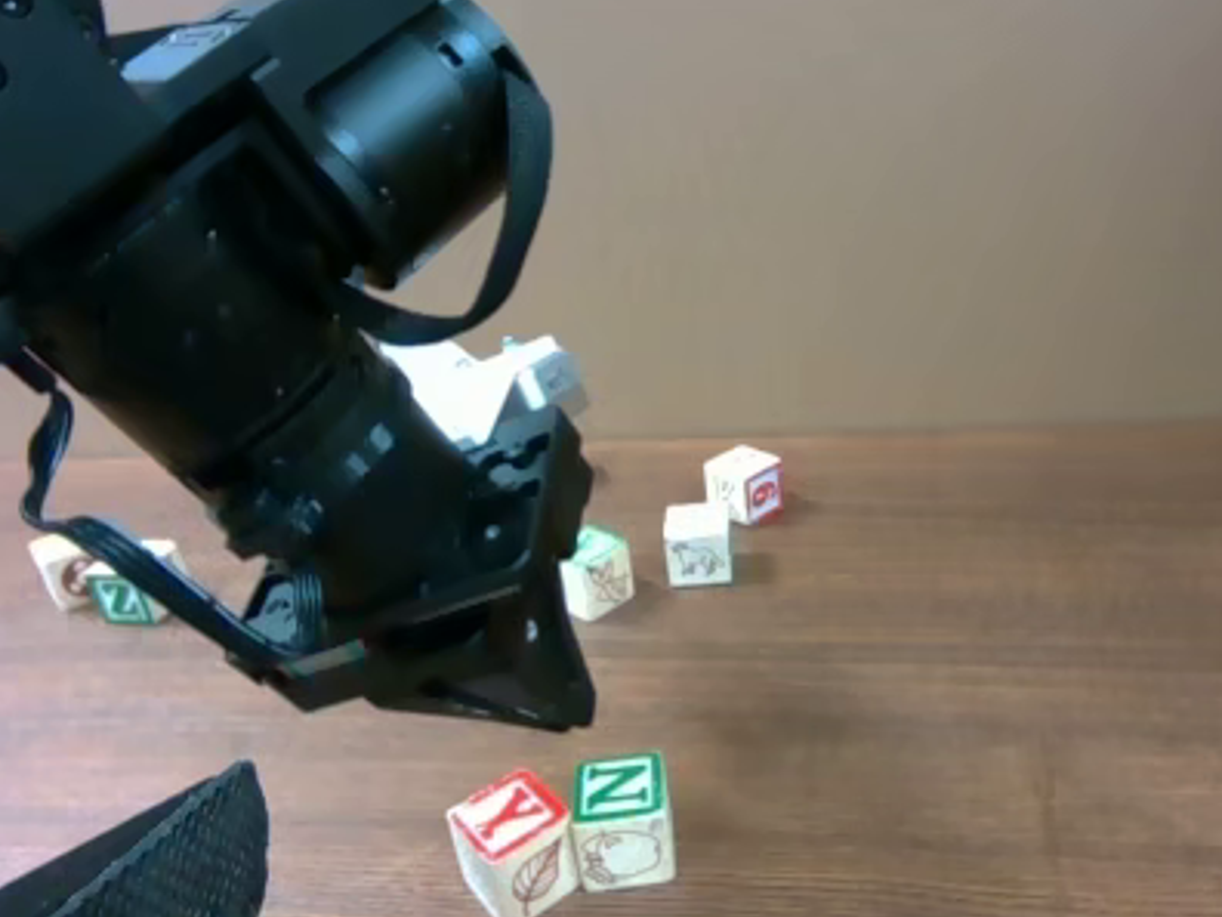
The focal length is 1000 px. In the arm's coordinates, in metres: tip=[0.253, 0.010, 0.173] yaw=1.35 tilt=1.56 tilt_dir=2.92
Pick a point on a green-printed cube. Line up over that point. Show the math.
Green-printed cube: pixel (624, 832)
Spot straight below the gripper: below the image
Error right in the image: about -0.052 m
Error up in the image: about 0.166 m
Image right, in the arm's axes = (cos(yaw), sin(yaw)) = (cos(1.35), sin(1.35)) = (0.219, 0.976)
Image up, in the arm's axes = (-sin(yaw), cos(yaw)) = (-0.976, 0.219)
Move = error right * image right + error up * image up = -0.052 * (0.219, 0.976) + 0.166 * (-0.976, 0.219) = (-0.173, -0.014) m
Goal = tip + move = (0.253, 0.010) + (-0.173, -0.014) = (0.080, -0.004) m
Distance to move = sqrt((-0.173)^2 + (-0.014)^2) = 0.174 m
Lined up to begin with (within 0.02 m)? 0.174 >= 0.02, so no
